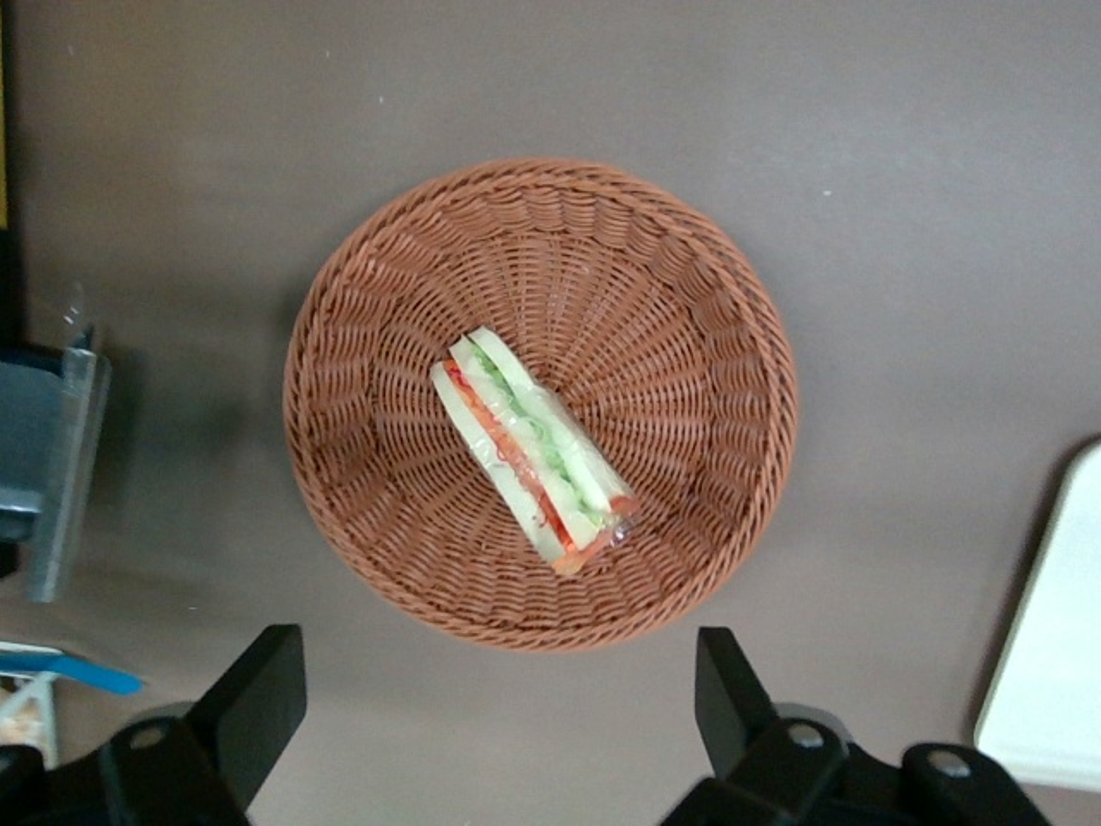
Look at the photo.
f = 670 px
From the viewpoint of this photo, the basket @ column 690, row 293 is 38.6 cm away.
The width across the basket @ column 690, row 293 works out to 29.2 cm.
